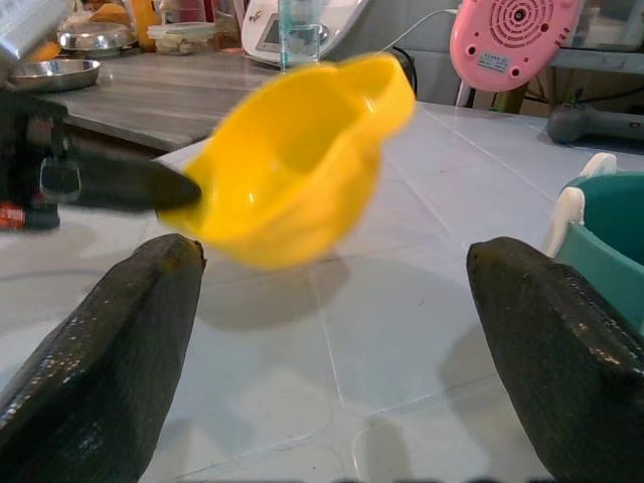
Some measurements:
Of the spot at x=190, y=408 and the spot at x=304, y=339, the camera is farther from the spot at x=304, y=339.
The depth of the spot at x=399, y=208 is 31.9 centimeters.
From the lens, the spot at x=311, y=79 is about 21.5 centimeters away.
Measured from the camera, the spot at x=277, y=46 sits behind the spot at x=343, y=290 by 56.0 centimeters.
The vector from the spot at x=366, y=459 to the spot at x=304, y=339 has a length of 6.5 centimeters.
